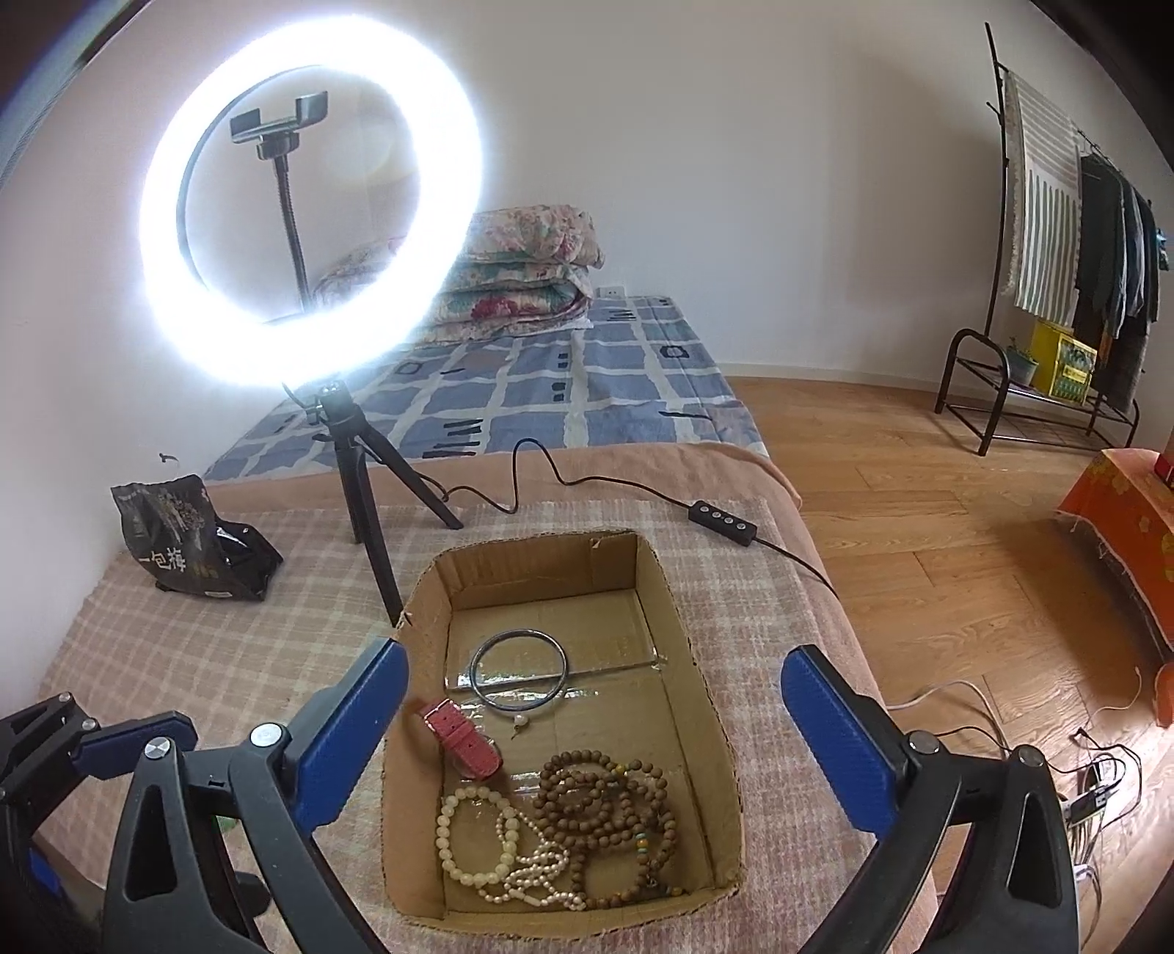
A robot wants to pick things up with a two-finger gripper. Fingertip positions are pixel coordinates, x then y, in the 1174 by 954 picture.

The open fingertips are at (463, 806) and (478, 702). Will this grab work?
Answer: Yes

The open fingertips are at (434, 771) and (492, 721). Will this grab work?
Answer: Yes

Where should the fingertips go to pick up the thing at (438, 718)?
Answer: [[440, 770], [495, 729]]

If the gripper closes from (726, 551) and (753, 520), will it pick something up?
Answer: Yes

